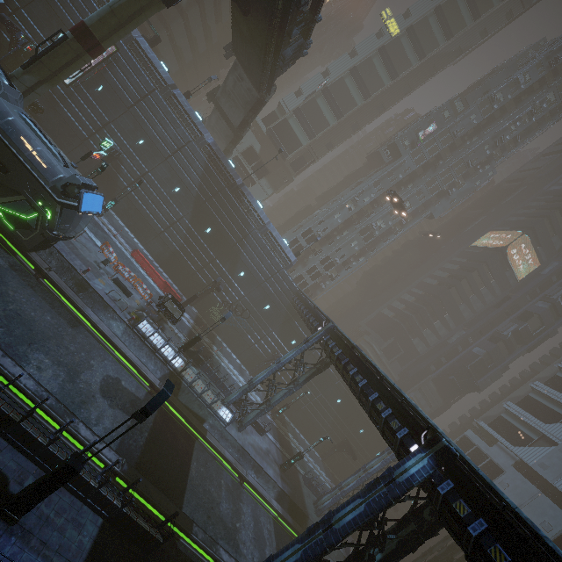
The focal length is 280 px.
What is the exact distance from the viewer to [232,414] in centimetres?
2347

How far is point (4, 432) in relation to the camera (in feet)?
30.4

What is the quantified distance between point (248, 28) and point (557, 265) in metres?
70.9

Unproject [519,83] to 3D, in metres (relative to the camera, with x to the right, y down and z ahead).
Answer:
(42.45, -35.10, 50.03)

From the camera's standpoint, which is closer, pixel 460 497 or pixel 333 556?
pixel 460 497

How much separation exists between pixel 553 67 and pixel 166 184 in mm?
70424

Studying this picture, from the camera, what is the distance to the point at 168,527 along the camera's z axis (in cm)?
1361

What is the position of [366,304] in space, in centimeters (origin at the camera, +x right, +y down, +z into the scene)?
(1992, 541, 6538)

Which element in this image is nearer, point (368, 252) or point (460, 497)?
point (460, 497)

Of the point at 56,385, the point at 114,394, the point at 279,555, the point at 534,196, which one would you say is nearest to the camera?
the point at 279,555

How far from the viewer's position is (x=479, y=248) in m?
62.8

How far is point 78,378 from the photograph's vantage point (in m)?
14.9

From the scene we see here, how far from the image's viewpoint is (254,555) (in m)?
17.9

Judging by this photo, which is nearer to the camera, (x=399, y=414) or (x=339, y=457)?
(x=399, y=414)

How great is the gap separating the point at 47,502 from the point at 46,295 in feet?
37.9

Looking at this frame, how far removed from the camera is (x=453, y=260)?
64625mm

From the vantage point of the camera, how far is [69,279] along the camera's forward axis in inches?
728

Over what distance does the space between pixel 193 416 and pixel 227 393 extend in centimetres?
620

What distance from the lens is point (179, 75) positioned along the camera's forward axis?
5353 centimetres

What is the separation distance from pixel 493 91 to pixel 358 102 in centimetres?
2412

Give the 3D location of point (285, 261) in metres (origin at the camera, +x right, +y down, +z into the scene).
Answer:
(0.62, -2.56, 36.34)

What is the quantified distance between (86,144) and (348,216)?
1520 inches

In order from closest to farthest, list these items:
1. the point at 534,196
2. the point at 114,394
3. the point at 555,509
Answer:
the point at 114,394, the point at 555,509, the point at 534,196
